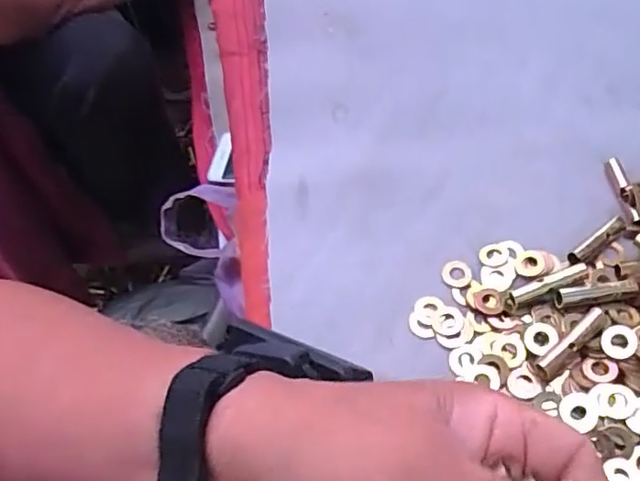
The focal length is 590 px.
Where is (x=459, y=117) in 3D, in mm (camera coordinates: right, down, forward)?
(88, -76, 360)

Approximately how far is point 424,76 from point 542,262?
0.486 feet

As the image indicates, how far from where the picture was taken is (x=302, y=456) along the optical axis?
200 mm

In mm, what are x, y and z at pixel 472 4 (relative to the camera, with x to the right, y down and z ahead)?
(111, -170, 420)

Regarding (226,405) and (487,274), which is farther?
(487,274)

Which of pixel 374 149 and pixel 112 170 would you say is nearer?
pixel 374 149

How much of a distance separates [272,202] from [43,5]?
0.46 m

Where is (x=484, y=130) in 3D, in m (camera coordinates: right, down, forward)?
(0.102, -0.067, 0.355)

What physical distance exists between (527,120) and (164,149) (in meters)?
0.54

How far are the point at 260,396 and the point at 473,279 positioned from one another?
13.9cm

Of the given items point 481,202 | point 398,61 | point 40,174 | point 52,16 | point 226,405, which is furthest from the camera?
point 40,174

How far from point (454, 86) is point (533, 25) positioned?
0.09 m

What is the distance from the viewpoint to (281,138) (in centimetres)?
38.2

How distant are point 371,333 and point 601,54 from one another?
0.25 meters

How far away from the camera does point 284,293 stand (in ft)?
1.05

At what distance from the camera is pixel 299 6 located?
17.30 inches

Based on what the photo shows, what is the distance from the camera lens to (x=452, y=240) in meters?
0.32

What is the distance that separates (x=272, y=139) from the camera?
382mm

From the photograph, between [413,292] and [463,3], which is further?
[463,3]

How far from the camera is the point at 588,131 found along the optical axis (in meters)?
0.35

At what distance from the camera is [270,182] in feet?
1.19

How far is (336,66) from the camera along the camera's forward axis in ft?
1.32

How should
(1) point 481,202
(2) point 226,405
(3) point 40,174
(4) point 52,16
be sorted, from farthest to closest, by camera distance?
(3) point 40,174 → (4) point 52,16 → (1) point 481,202 → (2) point 226,405
